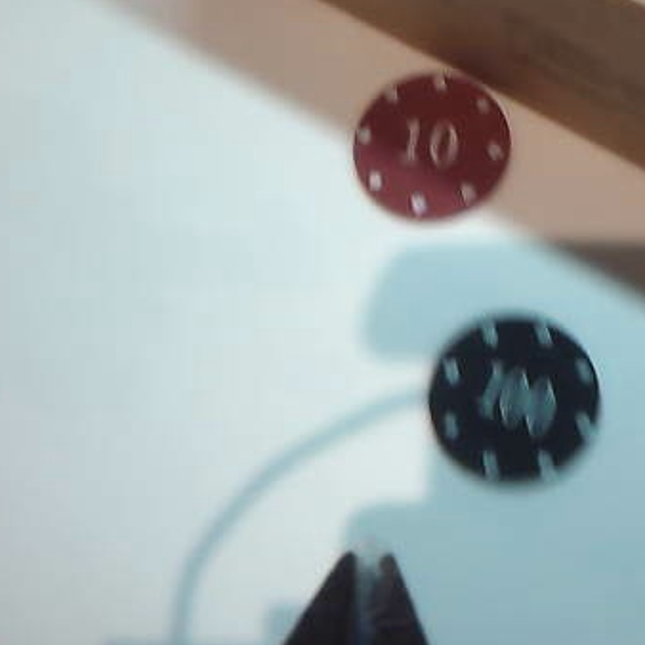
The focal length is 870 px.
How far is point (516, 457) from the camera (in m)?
0.194
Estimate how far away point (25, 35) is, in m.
0.228
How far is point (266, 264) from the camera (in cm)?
20.9
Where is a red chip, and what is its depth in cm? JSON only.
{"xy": [430, 145], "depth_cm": 21.1}
